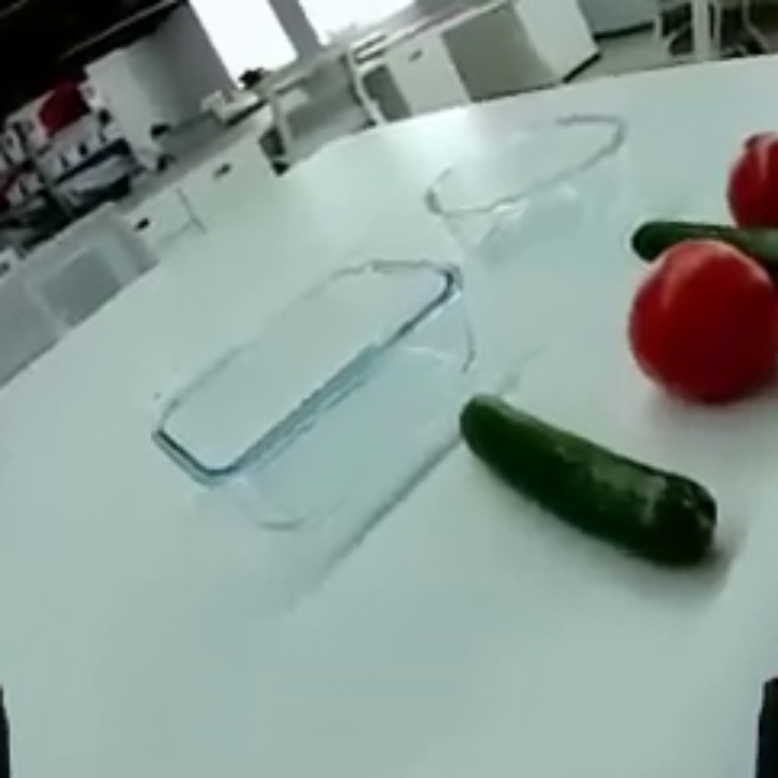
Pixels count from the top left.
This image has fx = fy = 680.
- If someone accidentally deleted half the image and the container at (544,204) vanished, which half went, right or left?
- Right.
- Which way does the container at (544,204) travel if it's shoved outward, away from the photo's middle, left or right?
- Right.
